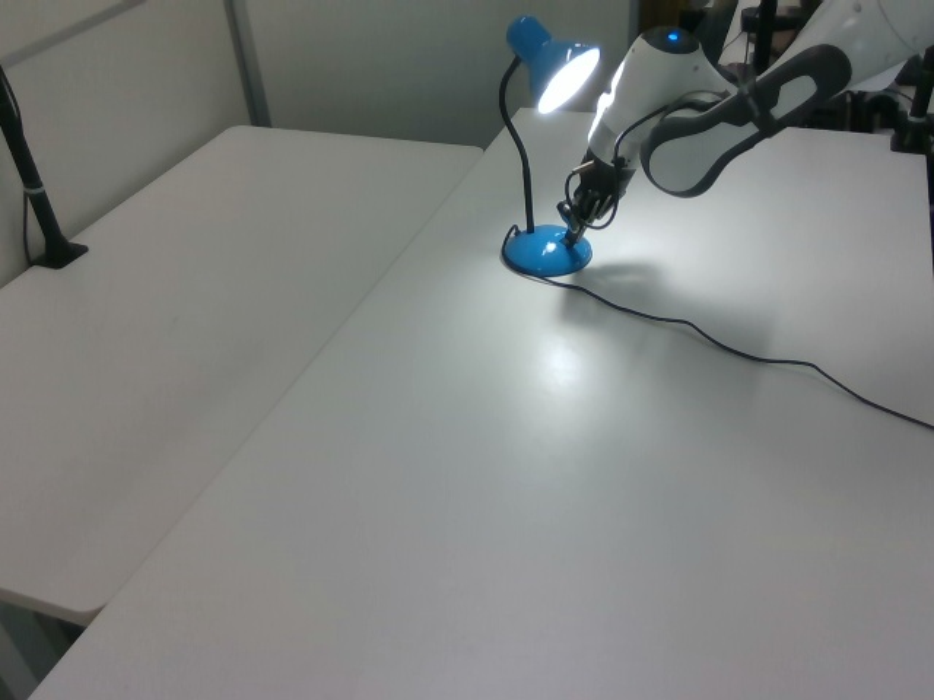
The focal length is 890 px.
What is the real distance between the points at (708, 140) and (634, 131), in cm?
14.8
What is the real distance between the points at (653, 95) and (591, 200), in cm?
20.5
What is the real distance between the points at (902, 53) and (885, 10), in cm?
5.4
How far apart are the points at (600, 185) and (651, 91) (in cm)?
16.8
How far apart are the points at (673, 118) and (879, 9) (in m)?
0.24
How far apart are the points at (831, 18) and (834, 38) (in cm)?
2.4
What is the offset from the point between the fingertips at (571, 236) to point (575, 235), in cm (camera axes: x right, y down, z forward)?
0.4, 0.0, -2.0
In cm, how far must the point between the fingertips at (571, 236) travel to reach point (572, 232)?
2.8
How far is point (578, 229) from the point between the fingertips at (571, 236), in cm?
3.2
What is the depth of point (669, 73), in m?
1.09
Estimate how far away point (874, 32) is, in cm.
92.5
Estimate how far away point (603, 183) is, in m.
1.23
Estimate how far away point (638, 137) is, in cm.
116.2
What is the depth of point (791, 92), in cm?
96.6
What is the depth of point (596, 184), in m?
1.24
